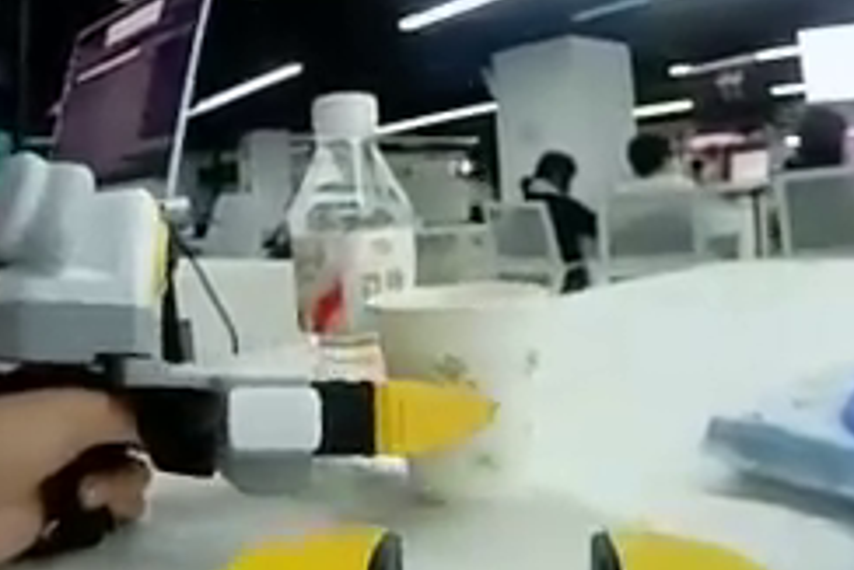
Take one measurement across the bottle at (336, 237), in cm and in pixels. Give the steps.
Real span ≈ 5.7 cm
Endpoints: (292, 237), (414, 237)
Span in pixels = 414 - 292 = 122 px
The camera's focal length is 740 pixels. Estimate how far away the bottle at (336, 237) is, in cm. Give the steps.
Distance from the camera = focal length × real span / span in pixels = 740 × 5.7 / 122 = 34.6 cm
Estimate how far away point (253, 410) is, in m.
0.22
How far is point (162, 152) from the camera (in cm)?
62.6
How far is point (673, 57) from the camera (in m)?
5.25
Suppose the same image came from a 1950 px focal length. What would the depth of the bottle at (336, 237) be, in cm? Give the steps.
Distance from the camera = focal length × real span / span in pixels = 1950 × 5.7 / 122 = 91.1 cm
